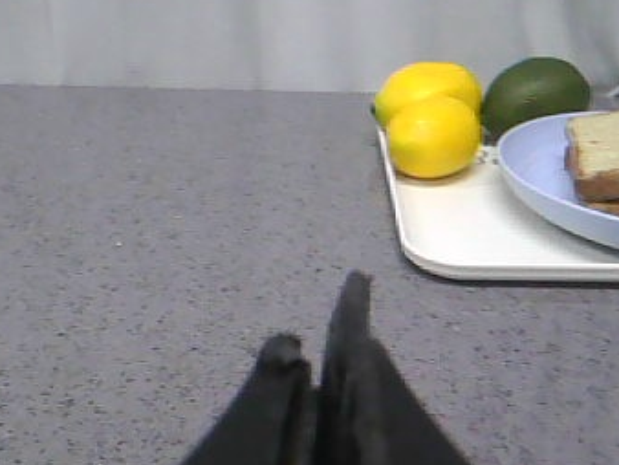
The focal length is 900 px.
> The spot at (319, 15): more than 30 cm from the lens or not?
Yes.
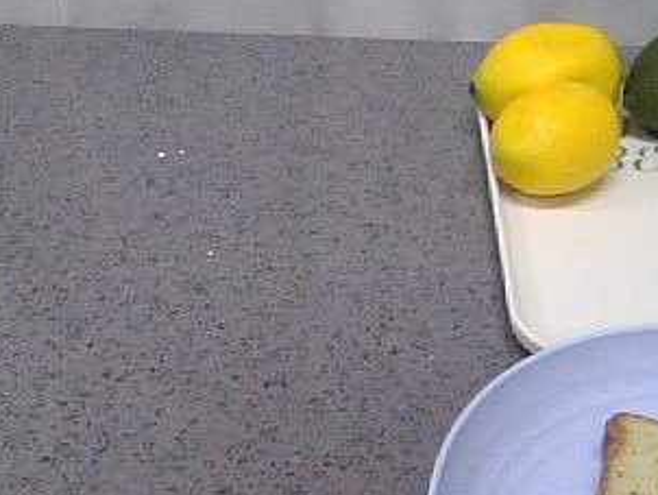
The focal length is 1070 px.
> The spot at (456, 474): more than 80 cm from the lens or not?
No.
